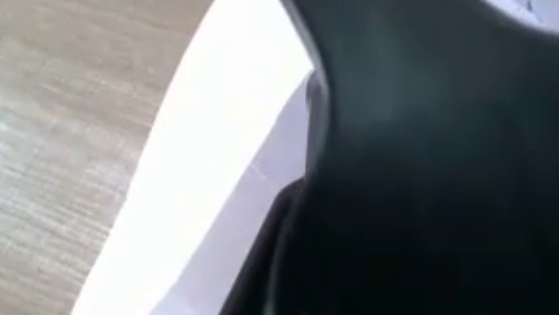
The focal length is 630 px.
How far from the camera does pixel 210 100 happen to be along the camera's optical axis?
0.658ft

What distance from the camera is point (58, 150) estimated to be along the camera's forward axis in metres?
0.342

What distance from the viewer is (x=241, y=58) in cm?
20.4

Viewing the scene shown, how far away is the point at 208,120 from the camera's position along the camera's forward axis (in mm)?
199

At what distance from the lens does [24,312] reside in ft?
0.985

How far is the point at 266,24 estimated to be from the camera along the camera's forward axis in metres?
0.207

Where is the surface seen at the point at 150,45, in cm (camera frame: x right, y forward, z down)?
(-7.0, 36.7, -6.2)

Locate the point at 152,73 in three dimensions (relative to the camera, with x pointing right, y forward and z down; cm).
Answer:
(-6.8, 35.7, -4.5)

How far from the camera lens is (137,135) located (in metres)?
0.339

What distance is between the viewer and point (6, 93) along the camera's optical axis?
1.199 feet

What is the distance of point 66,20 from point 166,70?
7.3 cm

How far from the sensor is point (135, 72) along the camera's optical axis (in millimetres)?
360

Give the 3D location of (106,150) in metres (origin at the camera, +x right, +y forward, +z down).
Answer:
(-0.088, 0.337, -0.003)
